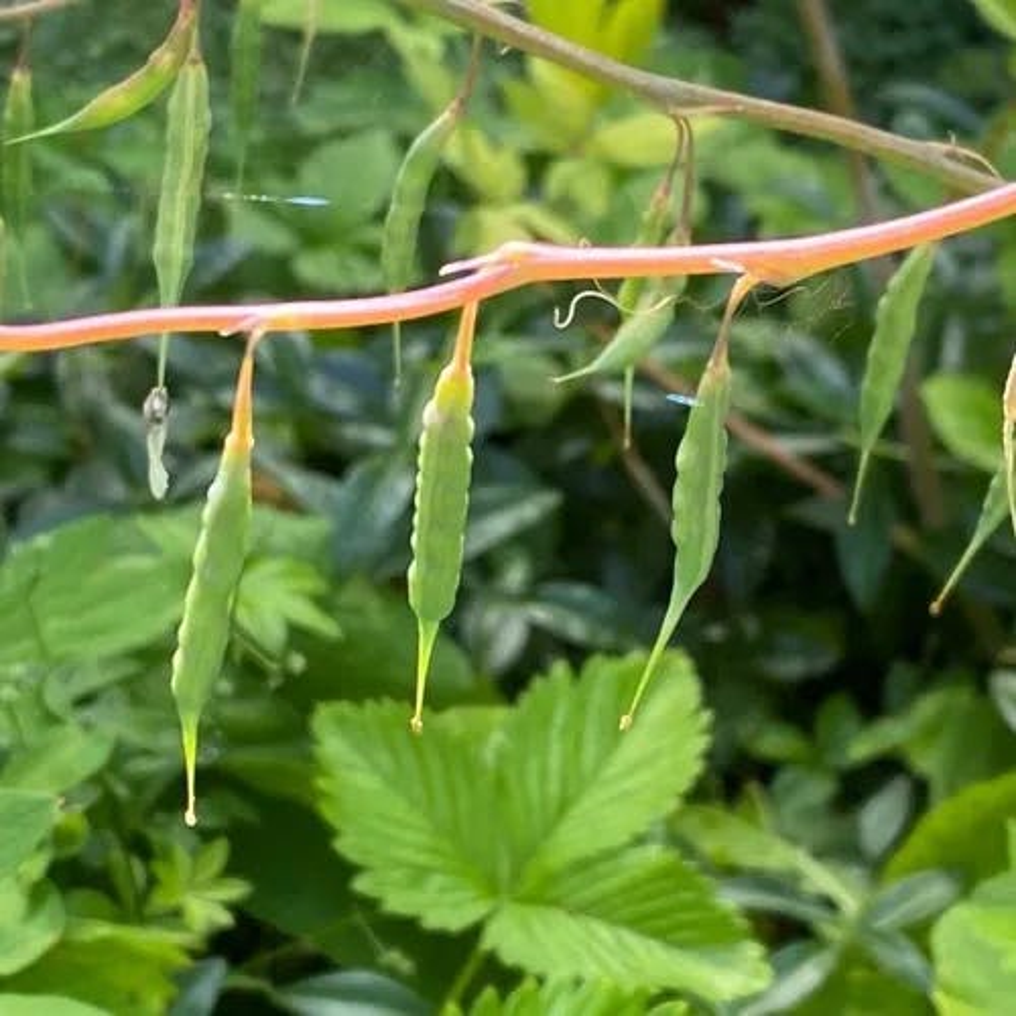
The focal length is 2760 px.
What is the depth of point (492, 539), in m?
0.409
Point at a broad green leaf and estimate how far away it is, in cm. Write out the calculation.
Pixel: (502, 785)
Edges: (340, 834), (702, 728)
Size in pixels = √((702 − 340)² + (834 − 728)²) = 377 px
True size ≈ 4.6 cm
Depth = focal length × true size / size in pixels = 2760 × 4.6 / 377 = 33.7 cm
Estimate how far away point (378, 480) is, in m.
0.406
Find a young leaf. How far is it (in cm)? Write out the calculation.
Pixel: (630, 929)
Edges: (496, 911), (758, 947)
Size in pixels = √((758 − 496)² + (947 − 911)²) = 264 px
True size ≈ 3.1 cm
Depth = focal length × true size / size in pixels = 2760 × 3.1 / 264 = 32.4 cm
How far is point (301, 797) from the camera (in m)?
0.354
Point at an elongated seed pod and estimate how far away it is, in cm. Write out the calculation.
Pixel: (216, 576)
Edges: (187, 823), (252, 336)
Size in pixels = √((252 − 187)² + (823 − 336)²) = 491 px
True size ≈ 4.3 cm
Depth = focal length × true size / size in pixels = 2760 × 4.3 / 491 = 24.2 cm
